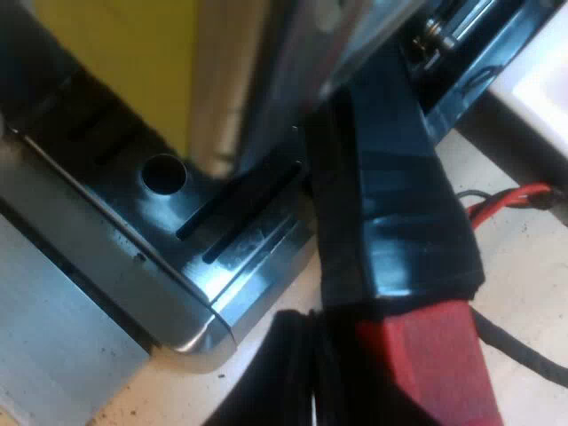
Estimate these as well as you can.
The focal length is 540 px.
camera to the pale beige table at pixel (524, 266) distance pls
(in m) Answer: 0.335m
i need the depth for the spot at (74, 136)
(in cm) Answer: 23.5cm
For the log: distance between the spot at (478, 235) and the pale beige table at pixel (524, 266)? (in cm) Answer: 3.3cm
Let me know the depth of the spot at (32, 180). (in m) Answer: 0.229m
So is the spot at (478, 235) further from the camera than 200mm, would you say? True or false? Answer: true
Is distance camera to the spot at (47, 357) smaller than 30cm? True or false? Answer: true
